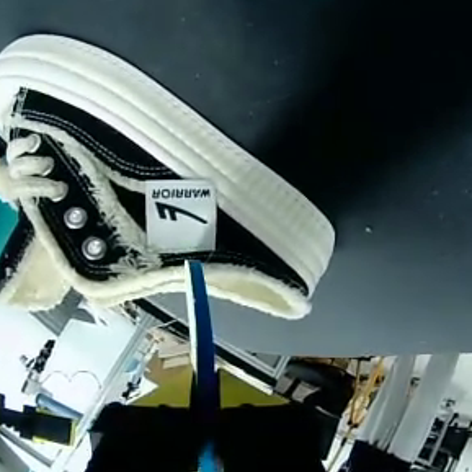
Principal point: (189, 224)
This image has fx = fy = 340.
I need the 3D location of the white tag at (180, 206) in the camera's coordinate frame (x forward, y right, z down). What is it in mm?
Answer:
(154, -9, -15)
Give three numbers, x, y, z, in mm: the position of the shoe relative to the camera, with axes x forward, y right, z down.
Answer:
(157, -35, -24)
